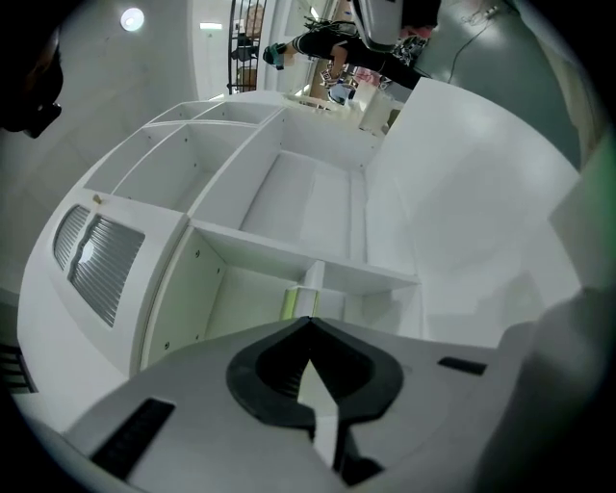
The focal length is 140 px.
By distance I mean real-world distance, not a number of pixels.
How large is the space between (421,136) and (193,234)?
696 mm

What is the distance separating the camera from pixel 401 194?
1.398 ft

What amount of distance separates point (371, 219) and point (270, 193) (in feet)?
1.472

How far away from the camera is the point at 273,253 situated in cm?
26.3

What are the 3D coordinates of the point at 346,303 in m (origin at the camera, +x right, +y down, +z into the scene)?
(0.130, 0.198, 0.462)

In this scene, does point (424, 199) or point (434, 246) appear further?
point (424, 199)

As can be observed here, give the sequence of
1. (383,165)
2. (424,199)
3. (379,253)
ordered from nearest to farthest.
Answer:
1. (424,199)
2. (379,253)
3. (383,165)

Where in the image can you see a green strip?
(289, 303)

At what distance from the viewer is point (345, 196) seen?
69.2 centimetres

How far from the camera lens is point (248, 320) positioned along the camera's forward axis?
37.2 centimetres

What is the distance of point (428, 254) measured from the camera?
28.3cm

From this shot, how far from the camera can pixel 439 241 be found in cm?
26.1

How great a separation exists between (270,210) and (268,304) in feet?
1.169

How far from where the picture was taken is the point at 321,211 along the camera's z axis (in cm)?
61.8

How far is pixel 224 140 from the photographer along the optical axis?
1.448ft

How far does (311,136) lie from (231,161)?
0.562 metres

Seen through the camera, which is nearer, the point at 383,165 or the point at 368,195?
the point at 383,165

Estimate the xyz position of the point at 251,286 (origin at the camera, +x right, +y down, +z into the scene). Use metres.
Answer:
(-0.171, 0.124, 0.412)
